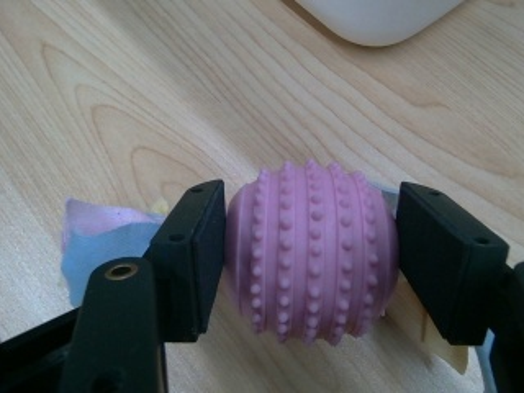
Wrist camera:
the pink studded ball at (311, 249) est. width (inches)	1.8
